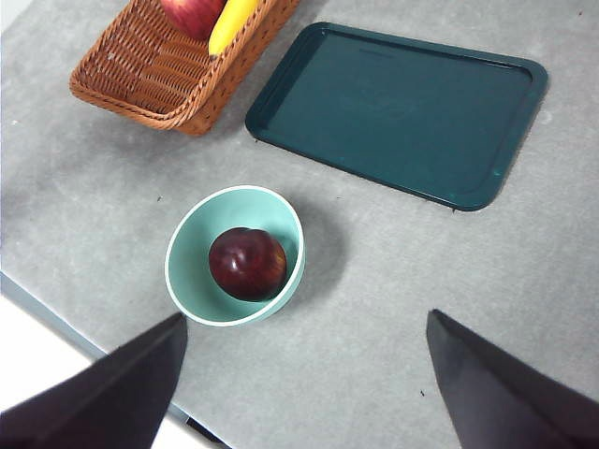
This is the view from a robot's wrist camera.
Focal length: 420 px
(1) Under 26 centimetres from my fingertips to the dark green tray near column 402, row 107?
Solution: no
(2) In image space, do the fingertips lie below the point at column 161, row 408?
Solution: no
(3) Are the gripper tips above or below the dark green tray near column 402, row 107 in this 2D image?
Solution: below
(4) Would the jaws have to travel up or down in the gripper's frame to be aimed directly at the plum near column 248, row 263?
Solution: down
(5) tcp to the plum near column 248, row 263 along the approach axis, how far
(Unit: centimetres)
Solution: roughly 18.8 centimetres
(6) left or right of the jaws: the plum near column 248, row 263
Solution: left
